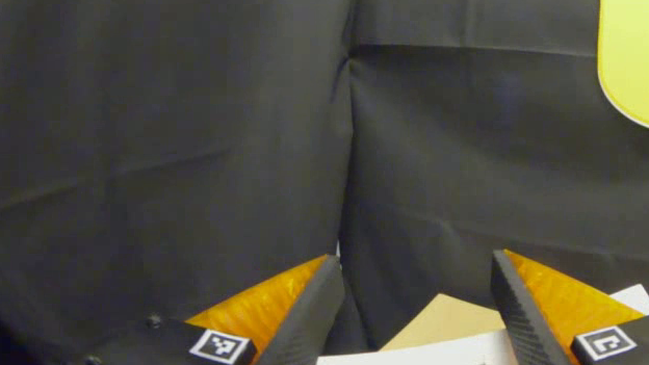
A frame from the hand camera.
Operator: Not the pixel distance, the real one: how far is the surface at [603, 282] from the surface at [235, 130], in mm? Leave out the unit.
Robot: 826
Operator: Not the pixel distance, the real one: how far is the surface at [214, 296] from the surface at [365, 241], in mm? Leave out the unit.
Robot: 439
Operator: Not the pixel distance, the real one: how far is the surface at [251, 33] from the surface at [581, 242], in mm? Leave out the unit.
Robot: 802
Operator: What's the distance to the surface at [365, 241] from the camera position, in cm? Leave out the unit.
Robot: 90.8
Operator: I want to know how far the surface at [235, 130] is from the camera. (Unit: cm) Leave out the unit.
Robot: 64.0
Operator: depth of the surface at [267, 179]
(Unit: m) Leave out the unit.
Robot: 0.718
